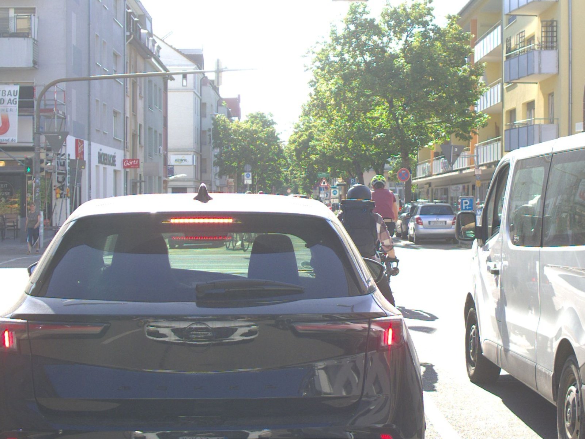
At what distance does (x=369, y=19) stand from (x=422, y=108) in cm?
548

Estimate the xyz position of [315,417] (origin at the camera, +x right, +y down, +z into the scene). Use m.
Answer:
(0.09, 0.73, 4.65)

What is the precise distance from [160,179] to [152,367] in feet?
239

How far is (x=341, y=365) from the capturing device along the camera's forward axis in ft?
15.2

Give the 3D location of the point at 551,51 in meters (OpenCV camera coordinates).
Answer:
(9.77, -6.29, 47.23)

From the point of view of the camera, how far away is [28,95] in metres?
44.4

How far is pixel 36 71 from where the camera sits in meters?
46.9

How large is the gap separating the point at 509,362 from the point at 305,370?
4.87 metres

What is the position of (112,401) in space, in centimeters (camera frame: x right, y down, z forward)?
(-65, 65, 454)

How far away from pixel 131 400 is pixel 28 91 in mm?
41203

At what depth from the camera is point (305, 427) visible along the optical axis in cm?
449

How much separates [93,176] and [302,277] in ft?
155

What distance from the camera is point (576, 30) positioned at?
154 ft

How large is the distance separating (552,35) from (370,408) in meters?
47.9

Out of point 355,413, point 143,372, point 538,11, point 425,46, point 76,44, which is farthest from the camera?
point 425,46

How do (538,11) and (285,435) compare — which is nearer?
(285,435)

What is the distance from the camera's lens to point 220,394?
4.47m

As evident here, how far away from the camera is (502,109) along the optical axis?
66593mm

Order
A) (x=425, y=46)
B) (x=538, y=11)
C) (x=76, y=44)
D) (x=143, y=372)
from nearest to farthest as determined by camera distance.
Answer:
(x=143, y=372), (x=76, y=44), (x=538, y=11), (x=425, y=46)

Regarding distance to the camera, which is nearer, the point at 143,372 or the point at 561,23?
the point at 143,372

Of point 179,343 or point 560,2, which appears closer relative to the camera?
point 179,343

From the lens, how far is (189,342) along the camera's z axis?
449 centimetres

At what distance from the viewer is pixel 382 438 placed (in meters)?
4.64
